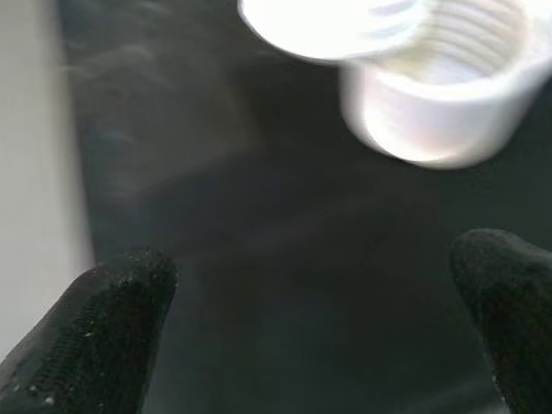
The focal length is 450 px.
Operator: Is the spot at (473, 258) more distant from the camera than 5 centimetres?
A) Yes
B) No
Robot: A
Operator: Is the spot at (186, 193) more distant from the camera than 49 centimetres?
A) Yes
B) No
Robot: B
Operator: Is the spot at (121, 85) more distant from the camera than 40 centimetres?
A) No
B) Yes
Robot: A
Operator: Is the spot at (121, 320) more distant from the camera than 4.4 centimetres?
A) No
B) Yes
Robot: B
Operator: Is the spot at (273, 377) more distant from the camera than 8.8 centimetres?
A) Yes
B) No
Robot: A
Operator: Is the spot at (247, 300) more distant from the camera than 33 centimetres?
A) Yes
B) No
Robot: B
